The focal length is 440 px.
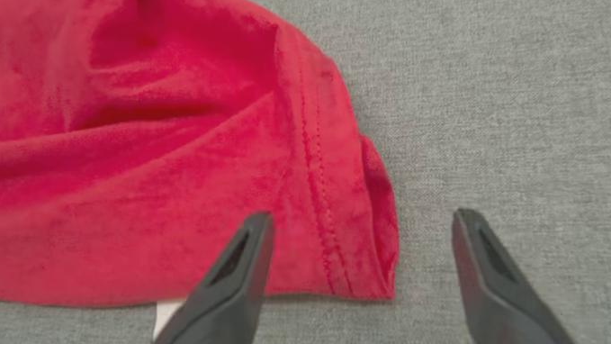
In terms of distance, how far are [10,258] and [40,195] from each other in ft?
0.081

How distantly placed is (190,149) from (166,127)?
0.021 m

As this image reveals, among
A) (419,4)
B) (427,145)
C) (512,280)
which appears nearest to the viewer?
(512,280)

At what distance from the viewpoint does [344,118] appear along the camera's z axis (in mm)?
133

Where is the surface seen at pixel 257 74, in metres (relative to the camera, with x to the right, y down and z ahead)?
(-0.018, -0.037, 0.171)

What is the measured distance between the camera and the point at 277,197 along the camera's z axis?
14.1 cm

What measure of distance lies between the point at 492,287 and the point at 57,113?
183 millimetres

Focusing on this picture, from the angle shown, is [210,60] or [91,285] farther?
[210,60]

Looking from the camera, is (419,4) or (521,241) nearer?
(521,241)

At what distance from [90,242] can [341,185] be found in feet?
0.305

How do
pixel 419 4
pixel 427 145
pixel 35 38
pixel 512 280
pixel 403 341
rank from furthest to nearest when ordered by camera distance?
1. pixel 35 38
2. pixel 419 4
3. pixel 427 145
4. pixel 403 341
5. pixel 512 280

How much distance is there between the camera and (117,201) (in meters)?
0.162

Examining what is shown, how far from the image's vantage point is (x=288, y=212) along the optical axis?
0.135m

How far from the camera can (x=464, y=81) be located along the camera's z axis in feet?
0.500

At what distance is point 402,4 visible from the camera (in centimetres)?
18.2

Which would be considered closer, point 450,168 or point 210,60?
point 450,168

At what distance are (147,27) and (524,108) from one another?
0.150 meters

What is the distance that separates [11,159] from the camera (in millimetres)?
188

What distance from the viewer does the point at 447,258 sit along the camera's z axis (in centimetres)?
12.7

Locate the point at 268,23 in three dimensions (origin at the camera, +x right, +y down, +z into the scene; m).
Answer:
(-0.013, -0.053, 0.159)

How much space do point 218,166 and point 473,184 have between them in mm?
85

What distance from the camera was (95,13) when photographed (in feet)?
0.583

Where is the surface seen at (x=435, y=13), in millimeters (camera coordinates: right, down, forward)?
(53, -64, 174)
